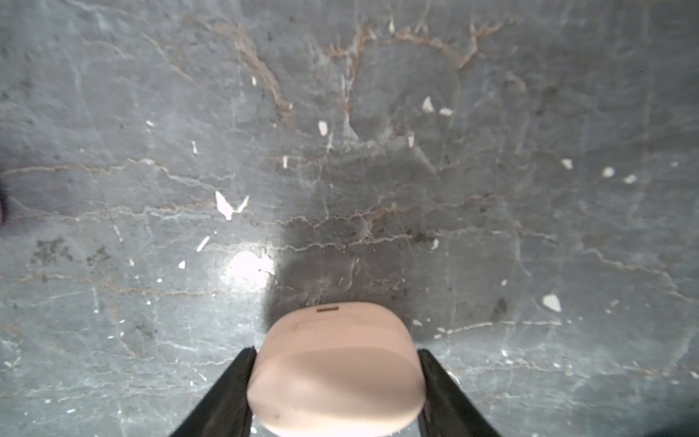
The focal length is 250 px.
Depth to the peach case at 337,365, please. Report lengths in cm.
About 7.4 centimeters
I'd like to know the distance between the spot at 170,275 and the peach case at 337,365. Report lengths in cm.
About 7.1 centimeters
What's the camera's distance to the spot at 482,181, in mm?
About 81 millimeters
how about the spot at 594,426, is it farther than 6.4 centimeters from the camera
Yes
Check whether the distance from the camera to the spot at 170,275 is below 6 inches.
Yes
